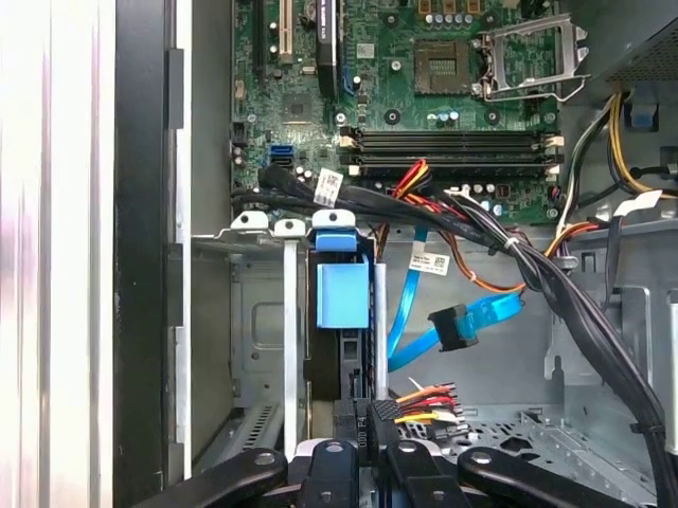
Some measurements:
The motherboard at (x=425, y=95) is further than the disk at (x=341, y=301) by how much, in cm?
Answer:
14.5 cm farther.
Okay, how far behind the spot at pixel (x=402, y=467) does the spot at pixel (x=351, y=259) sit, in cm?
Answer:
Close to 7.4 cm.
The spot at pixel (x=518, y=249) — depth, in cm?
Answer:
Estimated at 24.3 cm.
